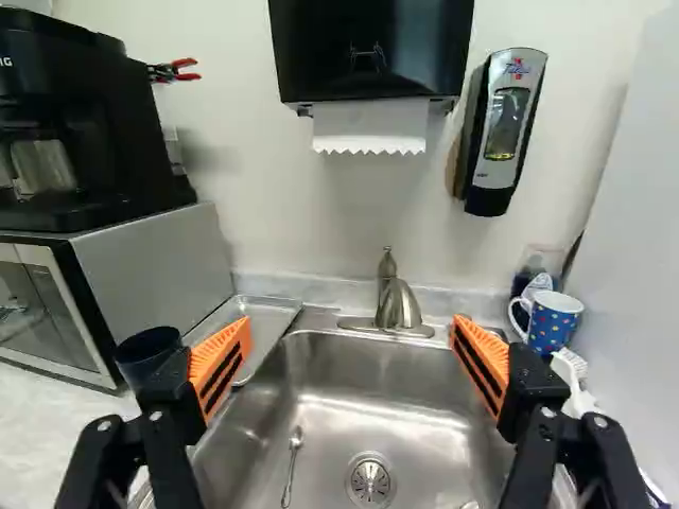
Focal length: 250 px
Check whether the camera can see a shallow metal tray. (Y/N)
Y
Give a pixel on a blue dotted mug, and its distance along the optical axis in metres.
(552,321), 0.526 m
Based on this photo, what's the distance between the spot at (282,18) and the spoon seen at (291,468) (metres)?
0.849 m
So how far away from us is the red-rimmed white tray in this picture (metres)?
no red-rimmed white tray in view
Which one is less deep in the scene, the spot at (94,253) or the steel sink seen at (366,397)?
the spot at (94,253)
